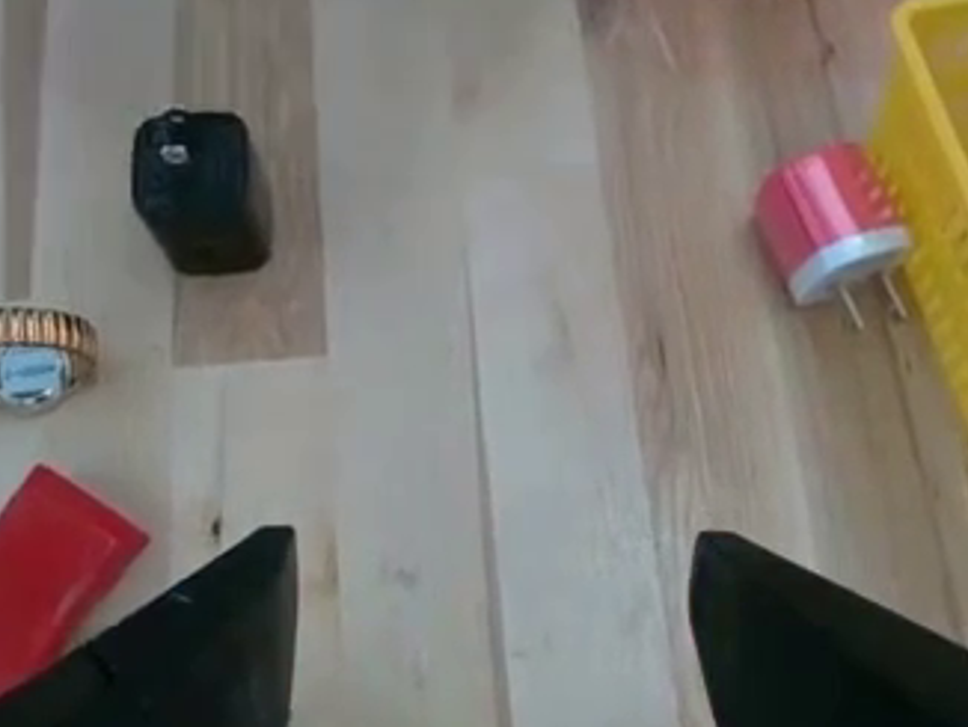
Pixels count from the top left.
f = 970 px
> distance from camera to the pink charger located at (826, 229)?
261 mm
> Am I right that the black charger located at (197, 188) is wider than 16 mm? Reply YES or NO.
YES
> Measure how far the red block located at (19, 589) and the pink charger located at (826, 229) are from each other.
236 mm
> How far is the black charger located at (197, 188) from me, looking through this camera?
260 mm
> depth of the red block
253 mm
